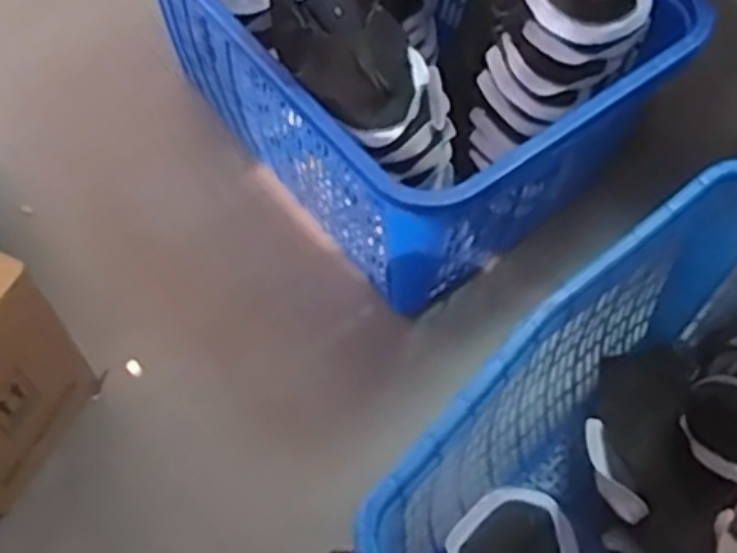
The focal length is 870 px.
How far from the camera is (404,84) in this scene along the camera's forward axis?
111.7cm

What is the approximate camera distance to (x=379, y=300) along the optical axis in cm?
145.5

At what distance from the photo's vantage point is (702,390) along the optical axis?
3.973 ft

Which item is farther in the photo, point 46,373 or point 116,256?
point 116,256

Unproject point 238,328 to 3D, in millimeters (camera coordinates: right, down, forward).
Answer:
(-216, 86, 1432)

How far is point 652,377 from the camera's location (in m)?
1.252

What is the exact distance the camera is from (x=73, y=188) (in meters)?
1.507

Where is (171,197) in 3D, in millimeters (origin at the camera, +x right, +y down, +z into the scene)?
(-348, -139, 1526)

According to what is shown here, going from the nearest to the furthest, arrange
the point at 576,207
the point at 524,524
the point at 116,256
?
the point at 524,524, the point at 116,256, the point at 576,207

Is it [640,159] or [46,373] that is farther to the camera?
[640,159]

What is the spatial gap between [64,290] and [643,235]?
0.930 metres

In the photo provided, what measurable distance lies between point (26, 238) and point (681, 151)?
124.5 cm

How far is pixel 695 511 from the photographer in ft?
3.975

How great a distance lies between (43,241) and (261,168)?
395 millimetres

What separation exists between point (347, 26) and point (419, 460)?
55.7 cm

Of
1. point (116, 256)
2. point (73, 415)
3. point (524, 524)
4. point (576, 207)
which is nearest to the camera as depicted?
point (524, 524)

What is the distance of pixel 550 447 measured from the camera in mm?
1327

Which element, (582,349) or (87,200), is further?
(87,200)

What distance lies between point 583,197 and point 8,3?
1.164 meters

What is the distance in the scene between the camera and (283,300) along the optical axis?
145.2cm

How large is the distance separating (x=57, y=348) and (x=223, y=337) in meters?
0.281

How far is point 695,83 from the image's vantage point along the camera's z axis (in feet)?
5.525

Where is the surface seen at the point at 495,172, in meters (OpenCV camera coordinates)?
(0.161, -0.130, 1.098)
